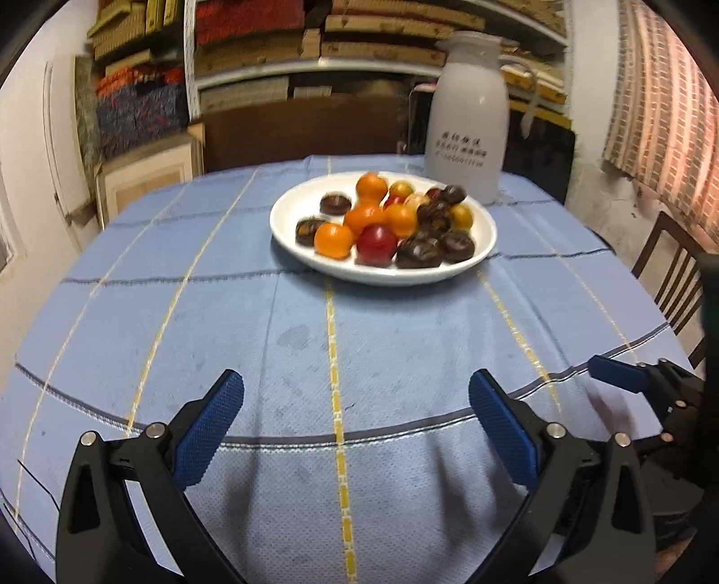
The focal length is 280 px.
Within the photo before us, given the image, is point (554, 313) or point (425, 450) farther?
point (554, 313)

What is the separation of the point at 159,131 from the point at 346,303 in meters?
1.363

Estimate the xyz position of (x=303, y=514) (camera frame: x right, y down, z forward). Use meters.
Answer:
(-0.028, 0.118, 0.113)

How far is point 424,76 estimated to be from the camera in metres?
0.920

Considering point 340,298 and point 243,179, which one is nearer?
point 340,298

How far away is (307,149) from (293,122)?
0.437 ft

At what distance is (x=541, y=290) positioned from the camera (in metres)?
0.253

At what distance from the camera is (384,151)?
1.083 m

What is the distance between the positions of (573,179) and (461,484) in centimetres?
170.4

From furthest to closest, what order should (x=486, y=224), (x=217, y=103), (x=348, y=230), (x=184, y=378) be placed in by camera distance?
(x=217, y=103) → (x=486, y=224) → (x=348, y=230) → (x=184, y=378)

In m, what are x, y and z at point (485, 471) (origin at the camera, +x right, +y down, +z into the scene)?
(0.078, 0.105, 0.128)

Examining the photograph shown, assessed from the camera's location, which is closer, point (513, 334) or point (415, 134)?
point (513, 334)

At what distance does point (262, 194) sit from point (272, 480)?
42.4cm

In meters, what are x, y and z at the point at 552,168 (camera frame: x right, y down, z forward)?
(1.115, -0.719, 1.146)

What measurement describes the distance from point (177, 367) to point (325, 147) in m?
1.090

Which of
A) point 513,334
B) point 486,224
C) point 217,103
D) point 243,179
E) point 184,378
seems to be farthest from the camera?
point 217,103

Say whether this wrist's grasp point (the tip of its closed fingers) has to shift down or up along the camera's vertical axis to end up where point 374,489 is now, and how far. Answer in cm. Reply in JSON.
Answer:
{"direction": "down", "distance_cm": 7.3}

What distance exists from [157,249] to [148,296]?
10.8 centimetres

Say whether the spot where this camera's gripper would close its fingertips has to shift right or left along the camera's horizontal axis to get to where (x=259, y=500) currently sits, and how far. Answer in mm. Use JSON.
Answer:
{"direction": "left", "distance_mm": 53}

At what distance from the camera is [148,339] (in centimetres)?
19.8

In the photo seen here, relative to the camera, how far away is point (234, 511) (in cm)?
10.9

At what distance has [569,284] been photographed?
0.262m

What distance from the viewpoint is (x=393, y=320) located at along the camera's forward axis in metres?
0.221

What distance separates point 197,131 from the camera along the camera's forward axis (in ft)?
2.795

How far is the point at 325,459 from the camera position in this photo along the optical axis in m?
0.139

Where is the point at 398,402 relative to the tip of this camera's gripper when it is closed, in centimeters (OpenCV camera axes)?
(2.8, 3.4, 3.7)

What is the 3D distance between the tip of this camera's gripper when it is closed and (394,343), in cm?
7.9
